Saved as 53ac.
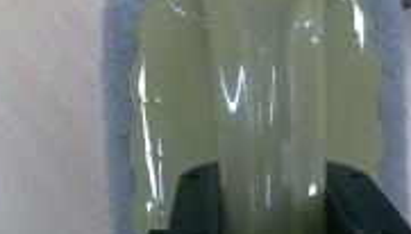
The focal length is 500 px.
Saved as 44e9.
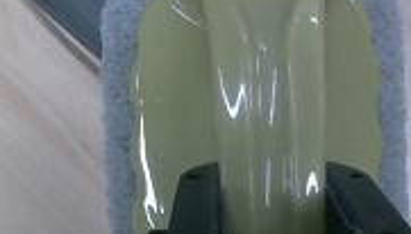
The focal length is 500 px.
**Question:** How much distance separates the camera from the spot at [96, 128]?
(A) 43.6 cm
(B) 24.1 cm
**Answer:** B

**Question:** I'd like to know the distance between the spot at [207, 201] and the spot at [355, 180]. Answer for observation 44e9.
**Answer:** 2.9 cm

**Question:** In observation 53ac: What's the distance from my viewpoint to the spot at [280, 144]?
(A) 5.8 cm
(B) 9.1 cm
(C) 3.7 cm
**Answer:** B

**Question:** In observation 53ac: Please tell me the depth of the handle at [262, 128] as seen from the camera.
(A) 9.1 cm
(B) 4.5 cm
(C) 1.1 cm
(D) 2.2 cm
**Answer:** A

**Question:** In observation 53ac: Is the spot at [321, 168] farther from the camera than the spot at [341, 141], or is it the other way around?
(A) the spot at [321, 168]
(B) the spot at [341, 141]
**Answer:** B

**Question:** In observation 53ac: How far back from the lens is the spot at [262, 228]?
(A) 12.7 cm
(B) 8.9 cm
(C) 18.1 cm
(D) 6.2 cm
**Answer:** B

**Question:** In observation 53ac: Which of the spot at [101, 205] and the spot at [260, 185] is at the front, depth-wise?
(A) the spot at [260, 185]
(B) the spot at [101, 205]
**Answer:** A

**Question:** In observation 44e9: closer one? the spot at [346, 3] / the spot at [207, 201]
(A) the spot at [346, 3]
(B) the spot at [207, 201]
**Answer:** B

